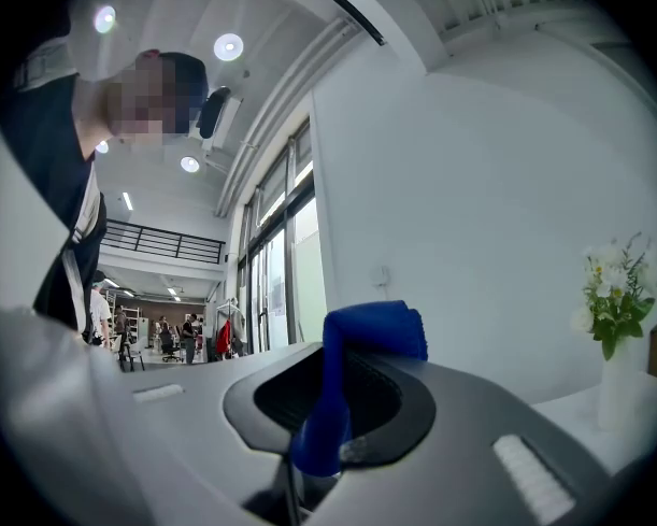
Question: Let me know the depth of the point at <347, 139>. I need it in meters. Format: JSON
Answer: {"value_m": 1.04}

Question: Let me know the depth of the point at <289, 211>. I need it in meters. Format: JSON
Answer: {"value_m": 2.12}

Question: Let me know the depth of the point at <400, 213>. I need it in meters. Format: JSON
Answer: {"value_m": 0.69}

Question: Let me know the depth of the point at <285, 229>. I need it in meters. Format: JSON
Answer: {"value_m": 2.07}

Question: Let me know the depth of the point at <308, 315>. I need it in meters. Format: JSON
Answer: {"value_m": 1.62}

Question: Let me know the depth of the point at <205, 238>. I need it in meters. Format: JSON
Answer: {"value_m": 4.53}

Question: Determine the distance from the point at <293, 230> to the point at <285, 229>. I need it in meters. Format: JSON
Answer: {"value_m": 0.10}

